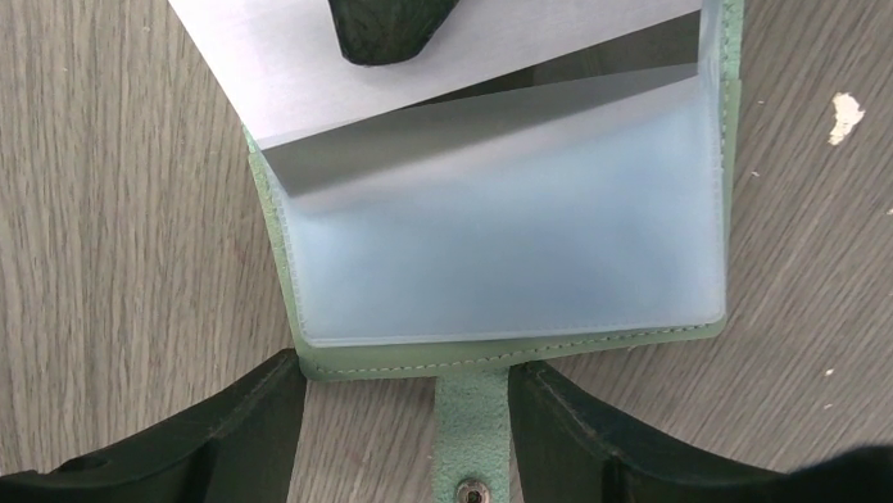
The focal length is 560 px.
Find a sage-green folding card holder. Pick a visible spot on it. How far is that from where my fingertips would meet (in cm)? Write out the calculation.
Where the fingertips would meet: pixel (402, 361), depth ≈ 14.9 cm
Sage-green folding card holder: pixel (521, 245), depth ≈ 11.8 cm
Ahead = object depth − fingertip depth = 11.8 − 14.9 = -3.1 cm
Right of the fingertips ≈ 2.6 cm
Down from the fingertips ≈ -2.8 cm
Distance = √(ahead² + right² + down²) = √((-3.1)² + 2.6² + (-2.8)²) = 4.9 cm
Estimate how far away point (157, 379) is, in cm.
15.9
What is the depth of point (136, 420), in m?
0.167
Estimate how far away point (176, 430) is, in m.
0.090
